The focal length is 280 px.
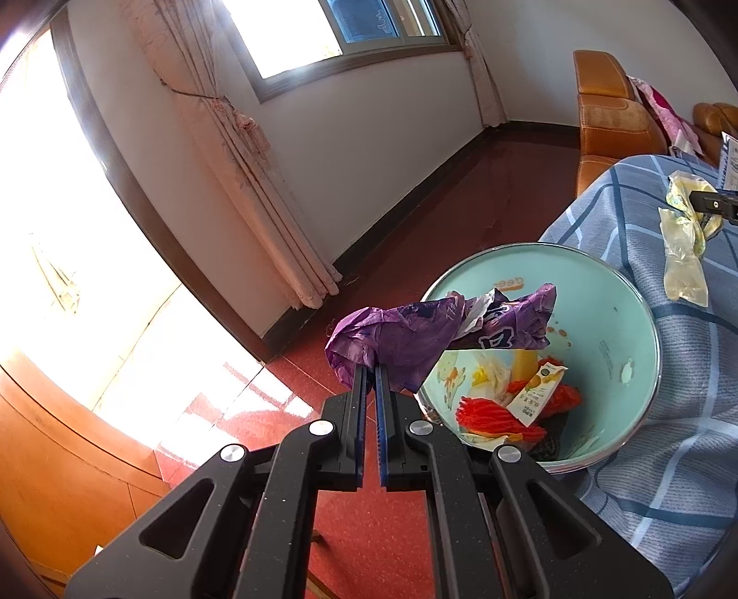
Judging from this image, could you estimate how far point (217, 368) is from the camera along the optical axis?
1250mm

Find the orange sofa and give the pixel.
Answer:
[609,120]

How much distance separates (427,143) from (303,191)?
94.7 cm

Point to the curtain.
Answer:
[240, 152]

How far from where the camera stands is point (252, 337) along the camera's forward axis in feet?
3.444

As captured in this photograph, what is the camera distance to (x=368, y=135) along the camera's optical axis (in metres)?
1.189

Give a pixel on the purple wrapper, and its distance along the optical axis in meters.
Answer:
(415, 332), 0.131 meters

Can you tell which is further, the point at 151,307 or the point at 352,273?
the point at 151,307

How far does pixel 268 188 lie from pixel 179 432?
1176mm

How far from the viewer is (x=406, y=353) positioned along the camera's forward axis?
0.130m

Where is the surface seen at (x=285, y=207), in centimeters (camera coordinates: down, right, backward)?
(-30.9, -26.9, -85.2)

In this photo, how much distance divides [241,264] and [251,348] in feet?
1.138

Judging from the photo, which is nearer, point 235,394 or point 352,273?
point 235,394

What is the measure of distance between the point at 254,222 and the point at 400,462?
2.925ft

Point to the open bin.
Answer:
(646, 332)

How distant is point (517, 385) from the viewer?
0.304m

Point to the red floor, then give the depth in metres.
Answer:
(392, 258), 1.352 metres

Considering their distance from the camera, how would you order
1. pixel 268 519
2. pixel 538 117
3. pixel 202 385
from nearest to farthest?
pixel 268 519
pixel 202 385
pixel 538 117

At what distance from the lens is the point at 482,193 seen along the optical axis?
1528 millimetres

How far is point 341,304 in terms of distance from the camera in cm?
124.7

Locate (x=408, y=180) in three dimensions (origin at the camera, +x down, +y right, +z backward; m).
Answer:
(-0.694, 0.220, -1.495)

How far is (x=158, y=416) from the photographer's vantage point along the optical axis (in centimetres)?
117.2

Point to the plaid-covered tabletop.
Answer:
(623,221)
